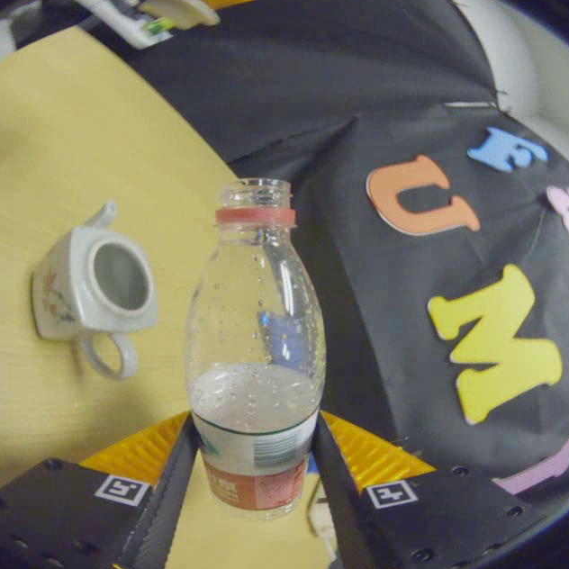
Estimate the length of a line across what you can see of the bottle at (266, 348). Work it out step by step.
Real size ≈ 5.3 cm
Opposite edges: (186, 348), (324, 348)
Apparent size = 324 - 186 = 138 px
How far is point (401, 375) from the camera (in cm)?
56.9
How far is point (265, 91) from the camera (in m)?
0.823
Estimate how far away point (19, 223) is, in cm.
15.7
